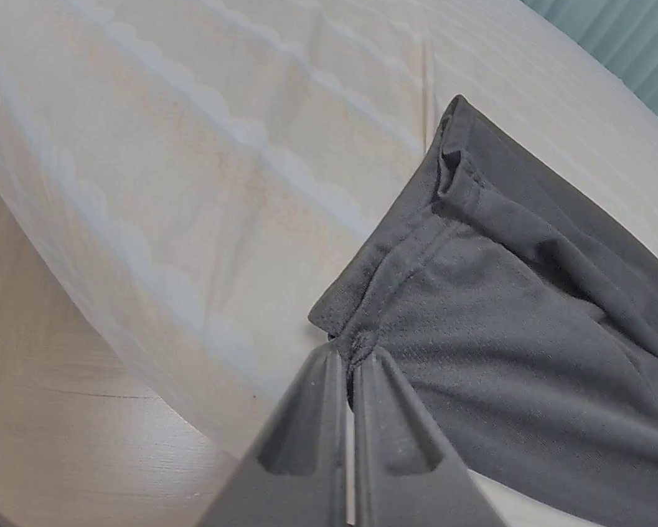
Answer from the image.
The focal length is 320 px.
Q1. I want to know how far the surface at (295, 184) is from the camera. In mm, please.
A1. 142

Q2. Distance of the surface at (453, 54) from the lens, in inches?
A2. 10.7

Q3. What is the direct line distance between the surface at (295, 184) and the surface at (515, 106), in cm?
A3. 26.2

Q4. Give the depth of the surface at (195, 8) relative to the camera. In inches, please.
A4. 6.8

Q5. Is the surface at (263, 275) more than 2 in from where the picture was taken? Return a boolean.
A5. true

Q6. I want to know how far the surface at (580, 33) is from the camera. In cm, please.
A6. 94.2

